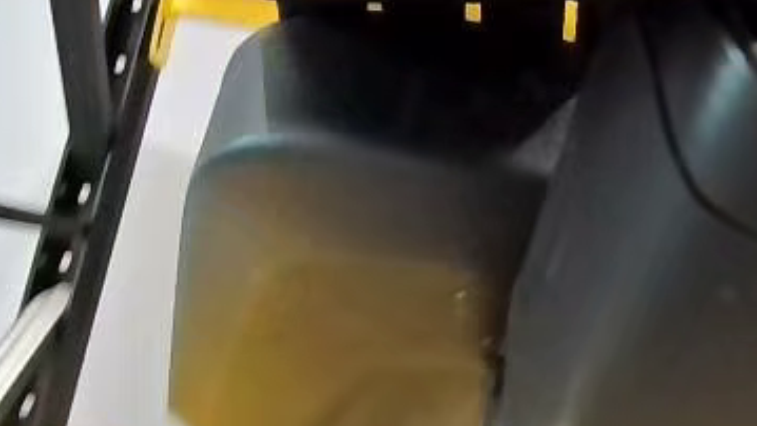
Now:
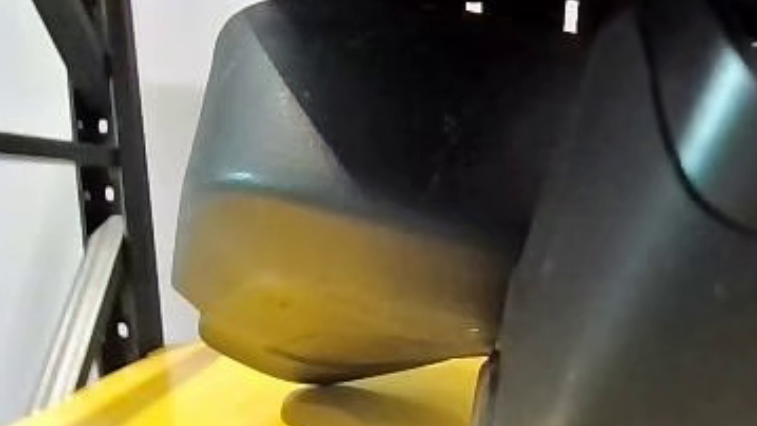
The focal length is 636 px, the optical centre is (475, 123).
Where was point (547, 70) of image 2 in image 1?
moved
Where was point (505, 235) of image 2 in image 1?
moved
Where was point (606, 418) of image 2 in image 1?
on the gripper
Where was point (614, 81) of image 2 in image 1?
on the gripper
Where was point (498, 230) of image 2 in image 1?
moved
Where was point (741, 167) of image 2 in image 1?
on the gripper
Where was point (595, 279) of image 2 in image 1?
on the gripper
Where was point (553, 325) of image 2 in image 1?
on the gripper
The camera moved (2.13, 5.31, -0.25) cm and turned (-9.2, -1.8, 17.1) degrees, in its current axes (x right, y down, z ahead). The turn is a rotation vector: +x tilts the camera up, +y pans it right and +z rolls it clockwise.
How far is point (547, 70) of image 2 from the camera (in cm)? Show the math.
Same point in image 1: it moved, so can't triangulate
Depth ≈ 9.7 cm
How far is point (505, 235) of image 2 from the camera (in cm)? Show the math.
Same point in image 1: it moved, so can't triangulate
Depth ≈ 8.6 cm
